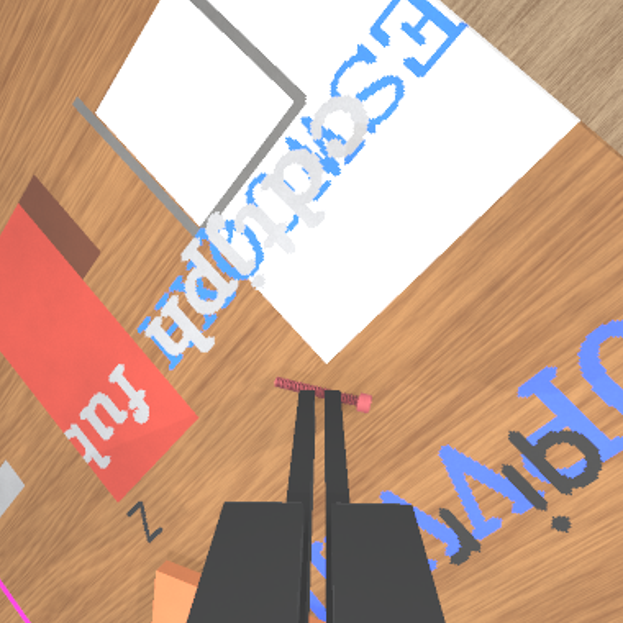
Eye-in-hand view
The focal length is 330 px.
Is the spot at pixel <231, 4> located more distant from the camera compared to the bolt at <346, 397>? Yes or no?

yes

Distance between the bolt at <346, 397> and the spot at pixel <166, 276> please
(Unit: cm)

8.4

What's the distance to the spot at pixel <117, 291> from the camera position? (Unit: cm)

13.9

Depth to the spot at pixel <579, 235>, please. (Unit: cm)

9.5

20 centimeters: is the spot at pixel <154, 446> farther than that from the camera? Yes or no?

no

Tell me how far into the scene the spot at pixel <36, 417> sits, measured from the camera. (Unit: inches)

5.9

